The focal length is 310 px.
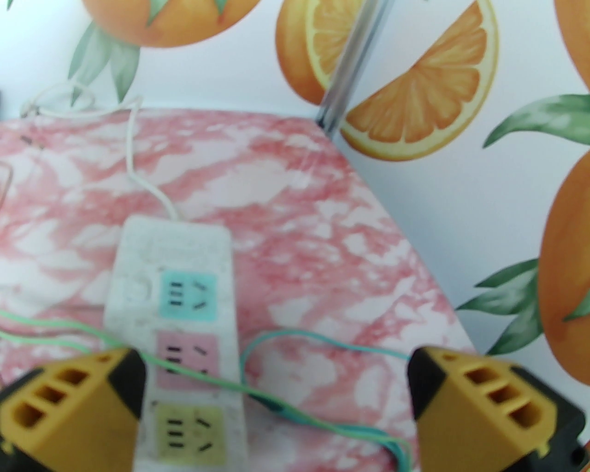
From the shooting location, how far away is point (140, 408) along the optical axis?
0.085 meters

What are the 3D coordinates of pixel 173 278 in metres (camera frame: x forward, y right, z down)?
(0.177, -0.062, 0.033)

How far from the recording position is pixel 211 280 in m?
0.184

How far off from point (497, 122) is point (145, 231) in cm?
37.4

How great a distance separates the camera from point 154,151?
12.01 inches

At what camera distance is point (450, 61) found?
0.309m

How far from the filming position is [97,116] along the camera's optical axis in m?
0.323

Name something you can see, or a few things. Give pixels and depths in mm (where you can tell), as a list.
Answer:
- long white power strip [172, 294]: 169 mm
- green cable [295, 410]

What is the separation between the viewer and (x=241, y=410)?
13.4 cm

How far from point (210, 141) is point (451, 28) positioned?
0.357 meters

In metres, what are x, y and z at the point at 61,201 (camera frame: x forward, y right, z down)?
(0.220, -0.190, -0.019)

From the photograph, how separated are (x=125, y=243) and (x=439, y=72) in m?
0.409

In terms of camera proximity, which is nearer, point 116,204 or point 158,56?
point 116,204

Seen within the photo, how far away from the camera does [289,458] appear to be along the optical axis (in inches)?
5.59

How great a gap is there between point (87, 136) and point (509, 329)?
21.44 inches

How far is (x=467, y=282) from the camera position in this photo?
0.327m

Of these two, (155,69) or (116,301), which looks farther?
(155,69)

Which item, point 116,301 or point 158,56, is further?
point 158,56
